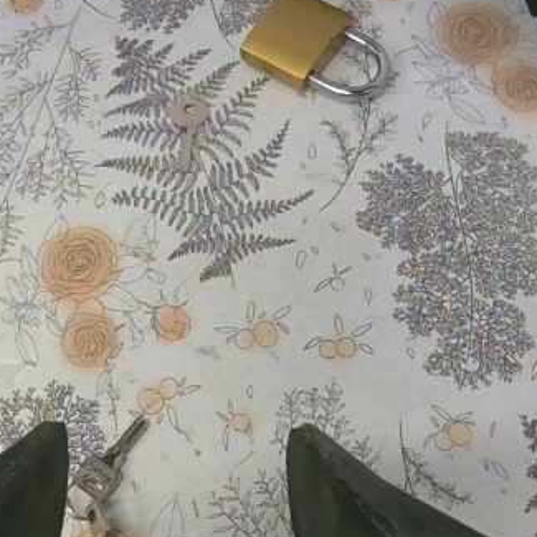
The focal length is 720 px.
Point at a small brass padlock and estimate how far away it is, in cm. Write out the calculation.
Position in the image: (303, 30)
Opposite edges: (260, 19), (386, 82)
Span in pixels = √((386 - 260)² + (82 - 19)²) = 141 px
Physical span ≈ 7.2 cm
Distance = focal length × physical span / span in pixels = 720 × 7.2 / 141 = 36.8 cm
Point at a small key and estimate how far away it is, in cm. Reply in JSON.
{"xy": [190, 113], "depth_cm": 37.2}
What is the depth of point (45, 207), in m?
0.365
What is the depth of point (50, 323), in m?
0.344
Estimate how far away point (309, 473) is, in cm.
12.5
